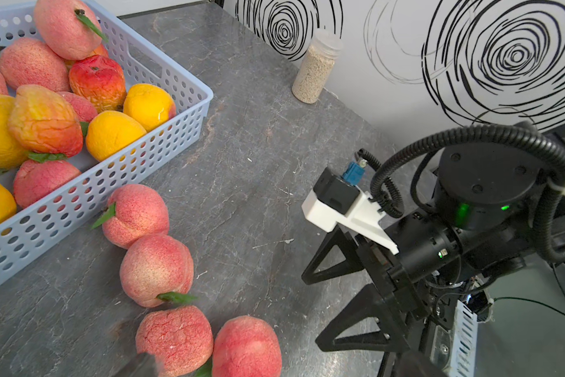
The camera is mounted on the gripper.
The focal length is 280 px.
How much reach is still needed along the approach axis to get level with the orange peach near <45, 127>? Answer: 0.214m
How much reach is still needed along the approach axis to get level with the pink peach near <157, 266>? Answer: 0.146m
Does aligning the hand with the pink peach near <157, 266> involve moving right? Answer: No
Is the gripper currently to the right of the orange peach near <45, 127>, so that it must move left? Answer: Yes
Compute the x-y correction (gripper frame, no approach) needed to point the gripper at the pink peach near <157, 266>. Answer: 0.112m left / 0.077m down
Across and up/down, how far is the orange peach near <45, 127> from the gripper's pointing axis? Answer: 0.229m left / 0.030m up
